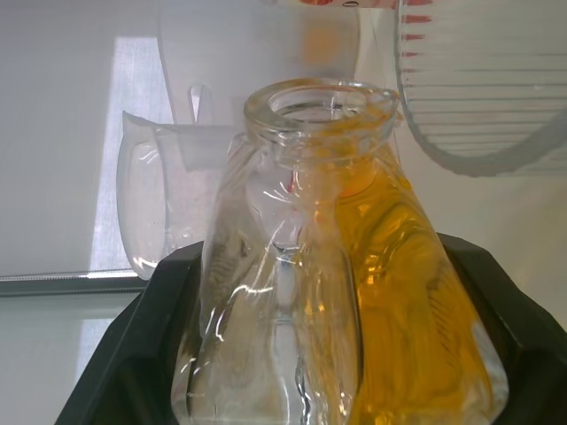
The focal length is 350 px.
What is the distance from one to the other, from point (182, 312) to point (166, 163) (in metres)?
0.329

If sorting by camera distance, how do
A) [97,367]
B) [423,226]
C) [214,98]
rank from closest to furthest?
[97,367] < [423,226] < [214,98]

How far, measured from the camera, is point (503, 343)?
61 mm

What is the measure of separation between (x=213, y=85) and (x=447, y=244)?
405 mm

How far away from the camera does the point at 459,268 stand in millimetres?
72

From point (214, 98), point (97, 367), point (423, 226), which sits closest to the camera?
point (97, 367)

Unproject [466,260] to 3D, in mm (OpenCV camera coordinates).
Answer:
(38, 10, 72)

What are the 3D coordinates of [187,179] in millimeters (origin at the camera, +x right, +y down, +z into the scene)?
(-101, -33, 365)

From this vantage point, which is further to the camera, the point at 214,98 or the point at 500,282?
the point at 214,98

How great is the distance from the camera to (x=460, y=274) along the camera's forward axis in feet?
0.234

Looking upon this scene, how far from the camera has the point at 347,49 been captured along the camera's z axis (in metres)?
0.419

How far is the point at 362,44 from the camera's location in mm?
421

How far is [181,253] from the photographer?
77 mm

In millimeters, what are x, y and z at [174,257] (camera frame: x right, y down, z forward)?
(-24, 10, 75)

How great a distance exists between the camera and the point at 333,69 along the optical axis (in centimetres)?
43.3

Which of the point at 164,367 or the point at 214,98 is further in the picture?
the point at 214,98

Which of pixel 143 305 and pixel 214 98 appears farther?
pixel 214 98

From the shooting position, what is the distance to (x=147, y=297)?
6.5 centimetres

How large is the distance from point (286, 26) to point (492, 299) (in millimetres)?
399

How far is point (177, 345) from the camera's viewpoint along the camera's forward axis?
0.207 feet

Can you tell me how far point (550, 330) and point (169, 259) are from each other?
0.073m
